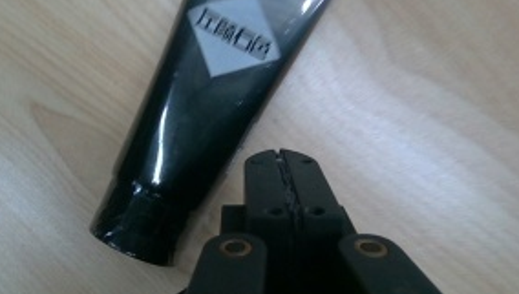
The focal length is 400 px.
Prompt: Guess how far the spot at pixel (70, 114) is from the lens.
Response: 17.3 centimeters

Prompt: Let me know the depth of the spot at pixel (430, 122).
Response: 17.7 centimeters

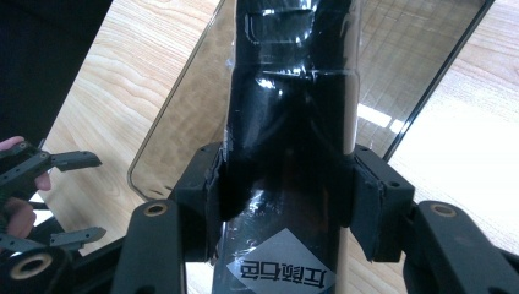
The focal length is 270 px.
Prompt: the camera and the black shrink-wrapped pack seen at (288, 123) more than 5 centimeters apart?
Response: yes

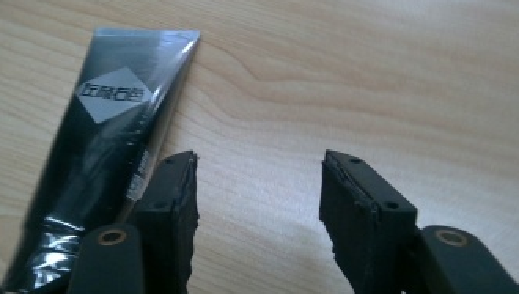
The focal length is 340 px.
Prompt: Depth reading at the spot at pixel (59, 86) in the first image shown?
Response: 17.3 centimeters

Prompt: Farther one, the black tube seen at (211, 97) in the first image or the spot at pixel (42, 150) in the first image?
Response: the spot at pixel (42, 150) in the first image

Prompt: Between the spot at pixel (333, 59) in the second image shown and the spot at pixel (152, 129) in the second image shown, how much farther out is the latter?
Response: 13.6 centimeters

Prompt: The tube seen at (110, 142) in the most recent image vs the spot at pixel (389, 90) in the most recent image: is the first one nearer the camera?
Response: yes

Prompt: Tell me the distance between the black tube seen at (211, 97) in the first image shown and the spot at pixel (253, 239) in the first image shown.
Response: 8.6 centimeters

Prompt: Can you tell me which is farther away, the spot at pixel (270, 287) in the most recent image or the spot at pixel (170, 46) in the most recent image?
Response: the spot at pixel (170, 46) in the most recent image

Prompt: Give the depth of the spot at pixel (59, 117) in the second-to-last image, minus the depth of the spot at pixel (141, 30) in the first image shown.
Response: 21.6 centimeters

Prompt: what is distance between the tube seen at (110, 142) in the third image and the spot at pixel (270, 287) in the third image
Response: 9.0 centimeters

